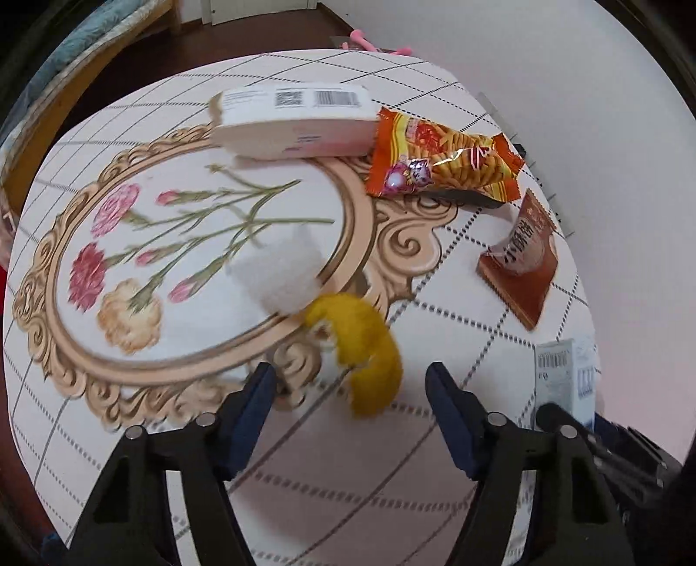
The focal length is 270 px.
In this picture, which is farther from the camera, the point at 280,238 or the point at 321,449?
the point at 280,238

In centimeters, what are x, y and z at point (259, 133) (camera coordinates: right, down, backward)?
(-5.5, -9.8, -13.2)

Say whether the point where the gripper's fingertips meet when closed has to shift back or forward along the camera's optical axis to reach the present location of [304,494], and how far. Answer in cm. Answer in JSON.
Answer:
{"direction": "back", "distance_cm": 2.2}

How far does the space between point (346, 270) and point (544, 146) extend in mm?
595

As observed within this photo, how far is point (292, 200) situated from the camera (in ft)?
0.495

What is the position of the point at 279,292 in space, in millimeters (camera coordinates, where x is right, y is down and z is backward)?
(-37, -2, -135)

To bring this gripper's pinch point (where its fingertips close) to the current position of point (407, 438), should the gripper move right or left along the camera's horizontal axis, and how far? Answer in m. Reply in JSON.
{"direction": "right", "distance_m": 0.031}

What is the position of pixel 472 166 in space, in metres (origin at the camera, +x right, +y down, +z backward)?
(0.076, -0.080, -0.139)

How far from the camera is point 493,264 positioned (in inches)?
5.95

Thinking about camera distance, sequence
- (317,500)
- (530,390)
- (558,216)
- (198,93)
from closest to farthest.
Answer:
(317,500) → (530,390) → (198,93) → (558,216)

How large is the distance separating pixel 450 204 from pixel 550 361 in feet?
0.431

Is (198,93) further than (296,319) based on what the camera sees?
Yes

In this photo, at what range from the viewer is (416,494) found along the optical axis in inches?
4.58

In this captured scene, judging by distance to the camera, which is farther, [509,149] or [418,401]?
[509,149]

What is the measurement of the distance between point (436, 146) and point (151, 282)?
20.4 cm

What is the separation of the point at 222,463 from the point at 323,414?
0.068 meters

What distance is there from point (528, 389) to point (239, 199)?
0.741ft

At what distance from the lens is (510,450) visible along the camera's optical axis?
5.7 centimetres

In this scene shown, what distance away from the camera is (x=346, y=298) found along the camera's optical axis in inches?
4.83

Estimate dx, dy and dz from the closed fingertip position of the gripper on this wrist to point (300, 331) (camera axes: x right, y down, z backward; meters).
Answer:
(-0.024, -0.017, -0.001)

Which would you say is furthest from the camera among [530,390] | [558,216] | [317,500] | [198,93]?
[558,216]

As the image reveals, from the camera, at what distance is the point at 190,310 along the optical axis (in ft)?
0.407

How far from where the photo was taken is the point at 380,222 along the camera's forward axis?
0.156 meters

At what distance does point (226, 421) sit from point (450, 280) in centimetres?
13.9

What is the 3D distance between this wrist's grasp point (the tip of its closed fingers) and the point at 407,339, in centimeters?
3.5

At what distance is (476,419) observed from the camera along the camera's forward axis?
2.92 inches

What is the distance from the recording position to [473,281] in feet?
0.515
